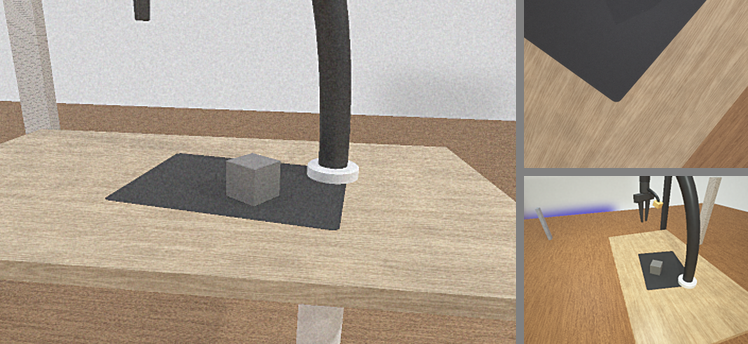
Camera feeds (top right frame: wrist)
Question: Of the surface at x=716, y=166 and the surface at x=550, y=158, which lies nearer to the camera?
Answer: The surface at x=550, y=158 is closer.

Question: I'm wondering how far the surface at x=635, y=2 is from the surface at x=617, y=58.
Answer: Just about 8.4 centimetres.

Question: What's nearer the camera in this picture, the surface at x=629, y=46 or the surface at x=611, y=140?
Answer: I'd say the surface at x=629, y=46.

